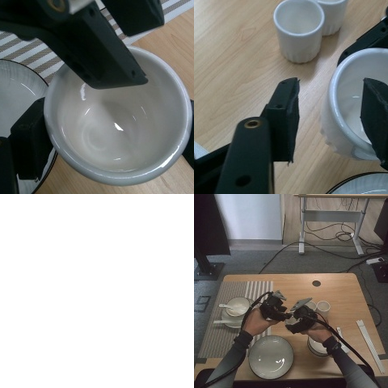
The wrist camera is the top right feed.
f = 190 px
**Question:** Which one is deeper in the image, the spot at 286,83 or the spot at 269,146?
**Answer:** The spot at 286,83

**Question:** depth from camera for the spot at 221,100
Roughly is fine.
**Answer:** 27 cm

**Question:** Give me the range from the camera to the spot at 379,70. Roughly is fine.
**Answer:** 12 cm

